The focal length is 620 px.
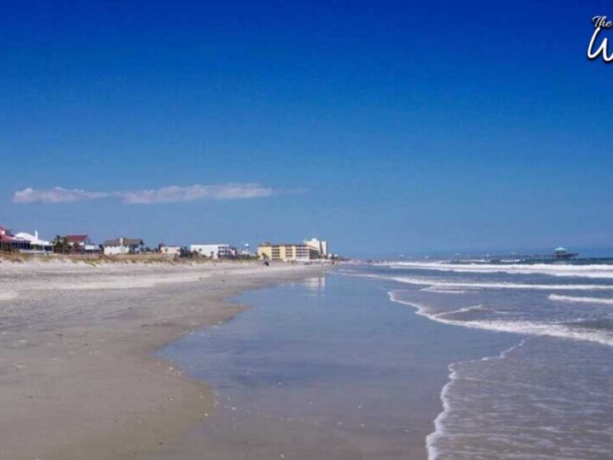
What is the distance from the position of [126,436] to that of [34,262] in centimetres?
4798

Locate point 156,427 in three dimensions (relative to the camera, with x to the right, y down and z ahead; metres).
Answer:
(-1.38, 1.82, 5.69)

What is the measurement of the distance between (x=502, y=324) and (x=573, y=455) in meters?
10.4

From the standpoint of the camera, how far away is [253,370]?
29.6ft

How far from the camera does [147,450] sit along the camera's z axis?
5029mm

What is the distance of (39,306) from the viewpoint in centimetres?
1686

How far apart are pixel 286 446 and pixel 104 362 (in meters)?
4.54

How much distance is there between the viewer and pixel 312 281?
145 feet

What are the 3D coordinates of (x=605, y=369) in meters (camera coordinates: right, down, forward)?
(4.42, 2.07, 9.33)

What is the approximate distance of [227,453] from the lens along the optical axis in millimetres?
5060

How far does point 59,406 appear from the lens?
6.22 metres

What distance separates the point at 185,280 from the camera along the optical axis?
4023 cm

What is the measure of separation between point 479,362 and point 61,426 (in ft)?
22.1

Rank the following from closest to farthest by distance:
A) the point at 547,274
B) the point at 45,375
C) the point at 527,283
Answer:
1. the point at 45,375
2. the point at 527,283
3. the point at 547,274

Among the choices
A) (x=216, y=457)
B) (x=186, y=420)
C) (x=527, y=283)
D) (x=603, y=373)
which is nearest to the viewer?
(x=216, y=457)

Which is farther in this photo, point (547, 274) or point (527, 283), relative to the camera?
point (547, 274)

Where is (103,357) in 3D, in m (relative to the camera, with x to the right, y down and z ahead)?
(-3.04, 1.91, 9.27)

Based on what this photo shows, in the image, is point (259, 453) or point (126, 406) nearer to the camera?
point (259, 453)

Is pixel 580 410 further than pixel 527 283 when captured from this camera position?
No

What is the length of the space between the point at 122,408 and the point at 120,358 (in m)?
3.15

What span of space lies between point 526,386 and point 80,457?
18.8 ft

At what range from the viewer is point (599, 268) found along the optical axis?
64.0 m

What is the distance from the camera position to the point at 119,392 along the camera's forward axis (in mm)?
7044
